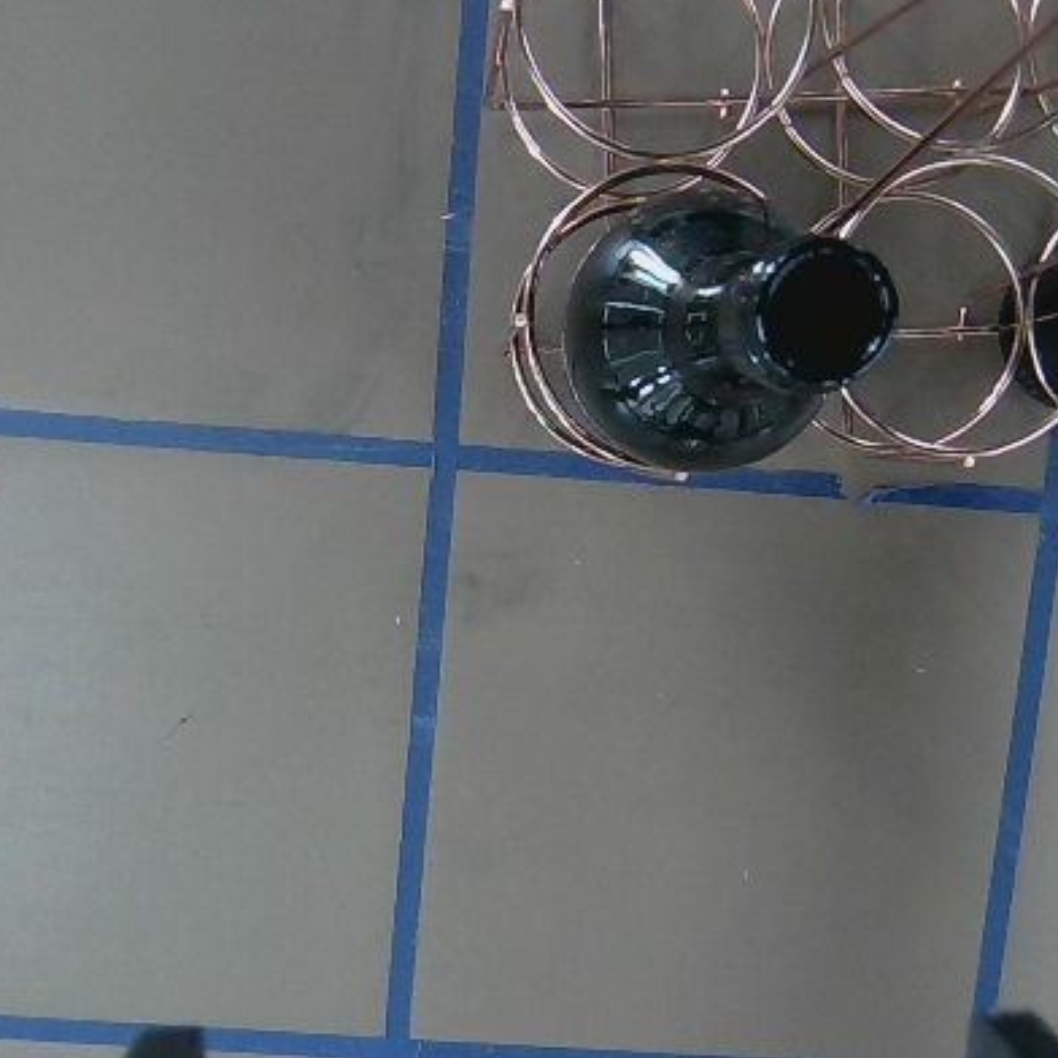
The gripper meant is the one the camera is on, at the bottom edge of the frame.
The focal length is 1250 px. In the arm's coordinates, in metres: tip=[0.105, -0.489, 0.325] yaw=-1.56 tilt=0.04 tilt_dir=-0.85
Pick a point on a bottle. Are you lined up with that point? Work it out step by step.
Bottle: at (705, 376)
Going straight down, the gripper lands at: (497, 678)
Offset right in the picture ≈ 0.043 m
Offset up in the picture ≈ 0.098 m
Picture right, in the arm's axes = (cos(yaw), sin(yaw)) = (cos(-1.56), sin(-1.56)) = (0.011, -1.000)
Picture up, in the arm's axes = (-sin(yaw), cos(yaw)) = (1.000, 0.011)
Move = offset right × picture right + offset up × picture up = 0.043 × (0.011, -1.000) + 0.098 × (1.000, 0.011) = (0.098, -0.042) m
Goal = tip + move = (0.105, -0.489) + (0.098, -0.042) = (0.203, -0.531) m
Distance to move = √(0.098² + (-0.042)²) = 0.107 m
Lined up (within 0.02 m)? 0.107 ≥ 0.02, so no
